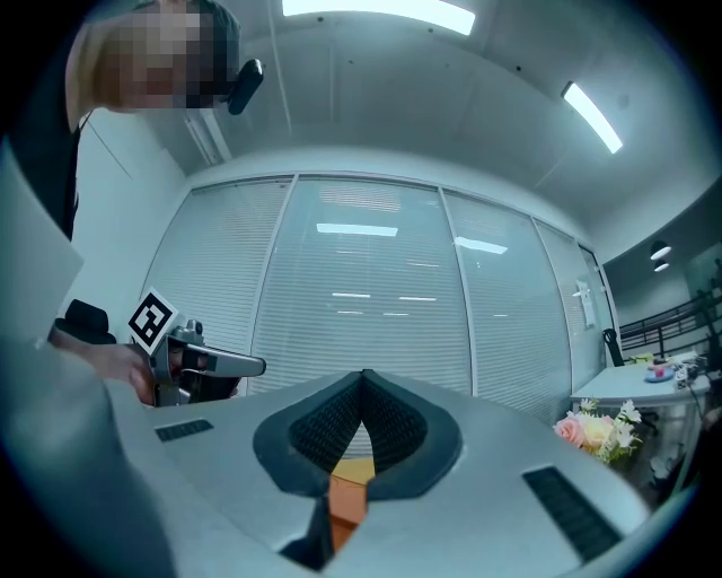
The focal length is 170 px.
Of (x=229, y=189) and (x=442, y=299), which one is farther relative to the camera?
(x=229, y=189)

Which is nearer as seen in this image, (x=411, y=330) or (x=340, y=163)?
(x=411, y=330)

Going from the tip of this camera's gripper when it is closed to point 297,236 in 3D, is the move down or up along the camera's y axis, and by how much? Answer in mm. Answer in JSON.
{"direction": "up", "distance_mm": 342}

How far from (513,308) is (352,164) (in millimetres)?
1538

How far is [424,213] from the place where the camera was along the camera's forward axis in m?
1.053

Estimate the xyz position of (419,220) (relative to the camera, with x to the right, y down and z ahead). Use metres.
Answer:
(0.372, -0.424, 1.027)

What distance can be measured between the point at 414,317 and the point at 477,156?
83.14 inches

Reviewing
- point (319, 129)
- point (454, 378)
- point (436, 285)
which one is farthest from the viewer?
point (319, 129)

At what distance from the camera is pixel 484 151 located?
5.102 feet

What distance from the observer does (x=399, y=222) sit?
1009mm

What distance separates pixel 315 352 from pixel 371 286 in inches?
16.52

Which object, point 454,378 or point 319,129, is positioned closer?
point 454,378

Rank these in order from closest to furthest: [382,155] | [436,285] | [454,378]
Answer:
1. [454,378]
2. [436,285]
3. [382,155]

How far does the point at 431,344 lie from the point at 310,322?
59.0cm

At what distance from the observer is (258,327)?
751 mm

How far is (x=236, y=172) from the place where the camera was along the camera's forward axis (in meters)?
1.110

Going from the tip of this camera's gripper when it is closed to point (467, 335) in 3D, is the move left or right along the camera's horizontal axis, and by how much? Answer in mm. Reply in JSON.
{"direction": "right", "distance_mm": 561}

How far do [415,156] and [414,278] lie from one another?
4.027ft

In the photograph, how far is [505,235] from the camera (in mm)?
1065

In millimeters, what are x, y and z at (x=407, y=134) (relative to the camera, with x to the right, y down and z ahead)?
(502, -1637, 1448)

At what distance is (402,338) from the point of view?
77.5cm

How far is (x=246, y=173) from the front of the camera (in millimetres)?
1105

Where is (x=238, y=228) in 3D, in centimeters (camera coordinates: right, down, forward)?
(-79.0, -37.3, 92.9)

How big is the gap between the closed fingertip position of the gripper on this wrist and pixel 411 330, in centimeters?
74.4

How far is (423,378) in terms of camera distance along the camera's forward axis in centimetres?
71.3

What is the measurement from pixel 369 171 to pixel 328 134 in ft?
2.492

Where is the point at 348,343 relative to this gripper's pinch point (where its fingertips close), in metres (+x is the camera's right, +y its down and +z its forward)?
(-0.054, 0.209, 0.648)
